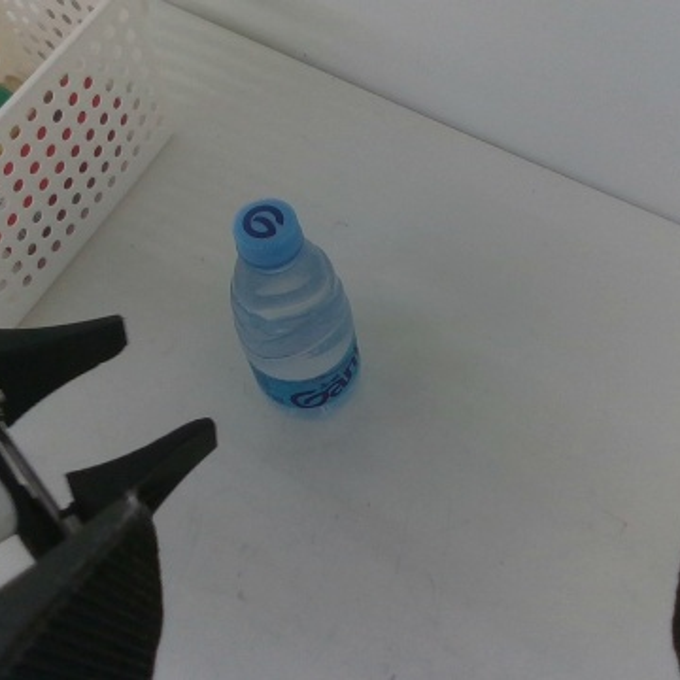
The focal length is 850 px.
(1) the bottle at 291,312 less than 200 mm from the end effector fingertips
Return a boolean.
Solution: False
